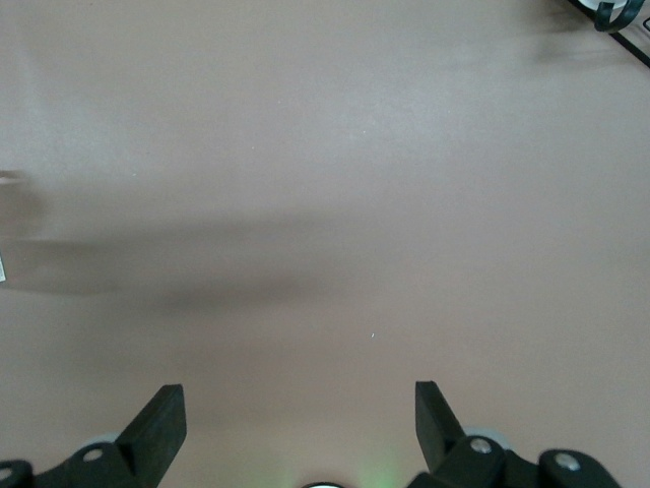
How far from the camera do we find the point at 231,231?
597 millimetres

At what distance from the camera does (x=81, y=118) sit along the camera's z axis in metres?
0.568

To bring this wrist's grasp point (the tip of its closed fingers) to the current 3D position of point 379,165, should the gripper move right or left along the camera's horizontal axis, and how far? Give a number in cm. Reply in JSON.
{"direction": "right", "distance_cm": 8.6}

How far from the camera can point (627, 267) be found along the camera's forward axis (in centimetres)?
59.1

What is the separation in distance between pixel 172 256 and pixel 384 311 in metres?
0.342

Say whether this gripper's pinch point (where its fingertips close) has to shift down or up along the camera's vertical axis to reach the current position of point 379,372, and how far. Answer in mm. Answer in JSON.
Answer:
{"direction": "down", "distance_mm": 147}

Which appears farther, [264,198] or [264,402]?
[264,402]

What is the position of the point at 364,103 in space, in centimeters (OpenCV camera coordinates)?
(5.1, -20.0, 55.1)

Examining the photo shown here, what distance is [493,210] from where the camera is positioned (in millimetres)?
579

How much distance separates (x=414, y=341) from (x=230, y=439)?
0.363 meters

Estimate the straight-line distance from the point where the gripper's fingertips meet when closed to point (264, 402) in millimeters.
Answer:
544

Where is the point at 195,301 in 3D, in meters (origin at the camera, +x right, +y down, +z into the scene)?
(-0.210, 0.089, 0.624)

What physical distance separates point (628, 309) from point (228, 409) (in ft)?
2.178

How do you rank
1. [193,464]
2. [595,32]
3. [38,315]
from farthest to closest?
[193,464] > [38,315] > [595,32]

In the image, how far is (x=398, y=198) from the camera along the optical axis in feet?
1.900

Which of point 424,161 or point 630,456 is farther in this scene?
point 630,456

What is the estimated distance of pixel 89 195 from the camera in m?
0.592

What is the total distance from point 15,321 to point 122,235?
245 millimetres

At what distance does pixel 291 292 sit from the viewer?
616mm

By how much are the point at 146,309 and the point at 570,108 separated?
70.1 centimetres

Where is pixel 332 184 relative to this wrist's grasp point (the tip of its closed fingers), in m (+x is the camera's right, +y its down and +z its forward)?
(0.018, -0.149, 0.414)

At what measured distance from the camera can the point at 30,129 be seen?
57.3 centimetres

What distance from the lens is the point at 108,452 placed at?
0.344 feet

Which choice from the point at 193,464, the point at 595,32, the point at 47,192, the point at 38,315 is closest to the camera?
the point at 595,32

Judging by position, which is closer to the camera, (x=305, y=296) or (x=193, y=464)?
(x=305, y=296)

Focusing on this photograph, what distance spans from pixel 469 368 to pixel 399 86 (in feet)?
1.473

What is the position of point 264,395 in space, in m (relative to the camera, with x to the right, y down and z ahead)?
(-0.106, 0.252, 0.657)
